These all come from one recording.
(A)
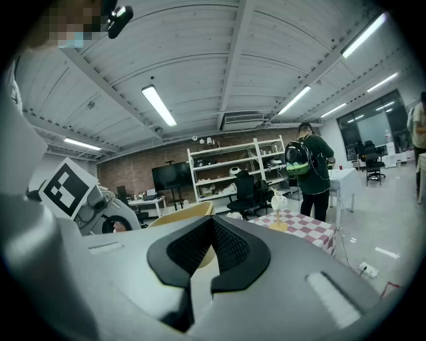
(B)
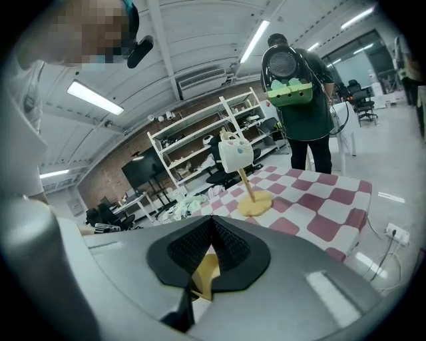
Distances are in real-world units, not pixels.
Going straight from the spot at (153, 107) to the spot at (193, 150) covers 6 ft.
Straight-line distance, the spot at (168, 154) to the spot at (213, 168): 4 ft.
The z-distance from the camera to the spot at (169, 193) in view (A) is 10 ft.
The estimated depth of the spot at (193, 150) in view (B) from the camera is 9 ft.
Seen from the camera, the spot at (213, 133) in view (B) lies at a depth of 9 ft.
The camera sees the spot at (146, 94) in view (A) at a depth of 4 ft.
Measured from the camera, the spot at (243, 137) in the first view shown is 11 ft away.
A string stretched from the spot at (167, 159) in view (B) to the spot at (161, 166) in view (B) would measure 1 ft.
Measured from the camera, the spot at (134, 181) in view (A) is 10 ft away.
